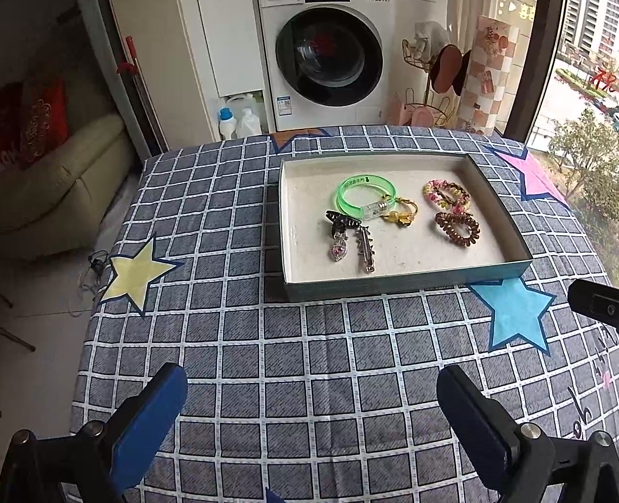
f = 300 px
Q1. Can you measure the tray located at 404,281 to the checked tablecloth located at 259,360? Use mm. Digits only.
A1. 162

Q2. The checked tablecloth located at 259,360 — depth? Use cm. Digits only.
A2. 26.9

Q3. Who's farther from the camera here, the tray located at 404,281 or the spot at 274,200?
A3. spot at 274,200

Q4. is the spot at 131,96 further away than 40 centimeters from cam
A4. yes

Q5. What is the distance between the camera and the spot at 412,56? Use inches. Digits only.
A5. 43.6

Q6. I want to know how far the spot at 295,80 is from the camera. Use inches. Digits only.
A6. 49.0

